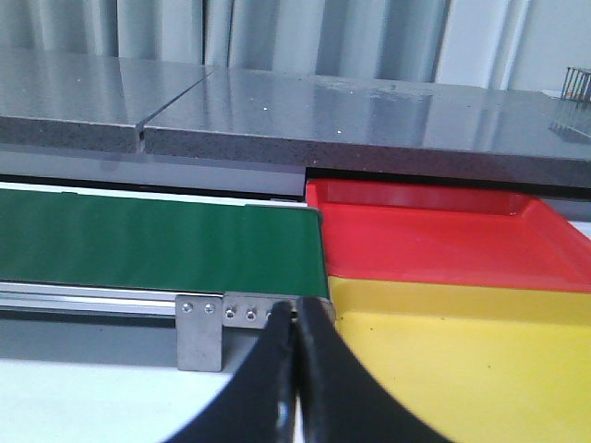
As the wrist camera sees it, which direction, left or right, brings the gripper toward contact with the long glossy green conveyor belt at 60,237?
left
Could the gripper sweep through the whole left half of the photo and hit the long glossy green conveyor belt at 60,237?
yes
